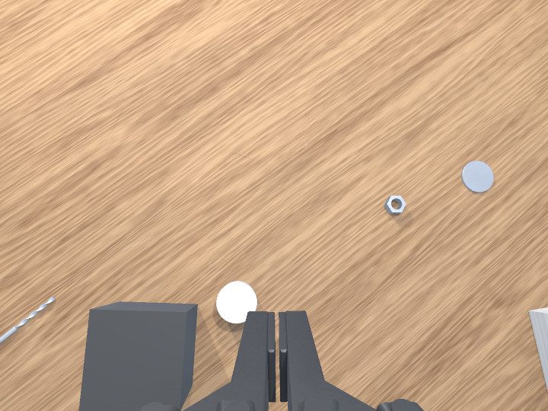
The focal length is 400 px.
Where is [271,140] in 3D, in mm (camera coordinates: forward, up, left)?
(308, 50, 2)

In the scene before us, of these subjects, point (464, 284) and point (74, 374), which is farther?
point (464, 284)

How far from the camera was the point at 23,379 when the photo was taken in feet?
0.885

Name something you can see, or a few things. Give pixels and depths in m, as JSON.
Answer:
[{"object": "cube", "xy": [138, 355], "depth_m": 0.226}, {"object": "coin", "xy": [477, 176], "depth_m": 0.313}, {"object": "cap", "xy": [236, 301], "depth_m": 0.264}, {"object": "nut", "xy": [399, 202], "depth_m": 0.304}]

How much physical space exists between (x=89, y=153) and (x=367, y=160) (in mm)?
211

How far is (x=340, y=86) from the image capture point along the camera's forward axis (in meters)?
0.320

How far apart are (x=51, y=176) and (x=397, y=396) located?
0.977 ft

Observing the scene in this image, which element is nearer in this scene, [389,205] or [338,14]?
[389,205]

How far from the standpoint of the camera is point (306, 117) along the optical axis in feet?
1.028

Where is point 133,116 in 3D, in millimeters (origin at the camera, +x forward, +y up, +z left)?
(304, 68, 107)

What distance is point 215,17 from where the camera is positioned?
0.321m

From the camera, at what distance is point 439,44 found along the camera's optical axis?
33.2 centimetres

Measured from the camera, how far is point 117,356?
0.738 ft

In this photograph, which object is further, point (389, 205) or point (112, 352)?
point (389, 205)

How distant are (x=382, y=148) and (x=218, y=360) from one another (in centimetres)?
20.1

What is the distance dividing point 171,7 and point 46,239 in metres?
0.203

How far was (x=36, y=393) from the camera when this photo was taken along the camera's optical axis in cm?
26.9

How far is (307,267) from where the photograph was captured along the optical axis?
29.5 centimetres
